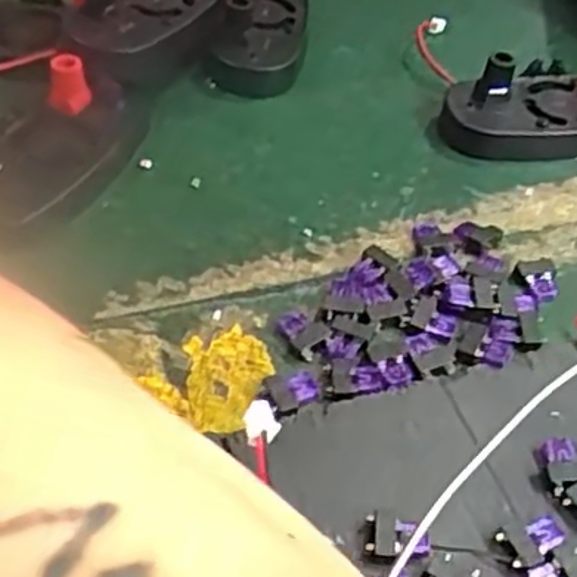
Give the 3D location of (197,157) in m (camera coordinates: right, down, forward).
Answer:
(-0.042, -0.061, 0.420)

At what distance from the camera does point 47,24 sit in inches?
17.80

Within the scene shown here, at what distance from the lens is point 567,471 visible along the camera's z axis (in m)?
0.297

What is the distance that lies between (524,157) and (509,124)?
0.017m

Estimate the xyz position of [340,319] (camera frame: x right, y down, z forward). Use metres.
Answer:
(0.020, 0.012, 0.346)

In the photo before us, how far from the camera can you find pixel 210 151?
0.423 meters

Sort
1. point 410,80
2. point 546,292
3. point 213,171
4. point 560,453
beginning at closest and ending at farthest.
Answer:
point 560,453 < point 546,292 < point 213,171 < point 410,80

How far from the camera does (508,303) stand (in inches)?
13.98

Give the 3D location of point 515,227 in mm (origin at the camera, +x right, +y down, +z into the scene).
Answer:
(102, -27, 395)

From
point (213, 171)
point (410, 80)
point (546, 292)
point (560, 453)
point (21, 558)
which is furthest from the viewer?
point (410, 80)

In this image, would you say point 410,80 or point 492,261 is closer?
point 492,261

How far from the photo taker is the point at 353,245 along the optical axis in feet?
1.256

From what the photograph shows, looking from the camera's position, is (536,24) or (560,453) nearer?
(560,453)

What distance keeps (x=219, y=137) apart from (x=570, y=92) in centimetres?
17.9

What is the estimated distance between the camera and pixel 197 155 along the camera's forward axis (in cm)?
42.1

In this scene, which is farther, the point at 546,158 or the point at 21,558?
the point at 546,158

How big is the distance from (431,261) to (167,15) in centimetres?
19.1

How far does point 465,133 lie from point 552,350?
135 millimetres

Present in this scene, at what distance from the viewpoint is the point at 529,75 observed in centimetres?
45.1

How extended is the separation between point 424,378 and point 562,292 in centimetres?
7.8

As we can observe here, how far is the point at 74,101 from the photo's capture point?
0.419m

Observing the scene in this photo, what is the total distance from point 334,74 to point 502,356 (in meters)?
0.212

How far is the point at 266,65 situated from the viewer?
0.453 metres
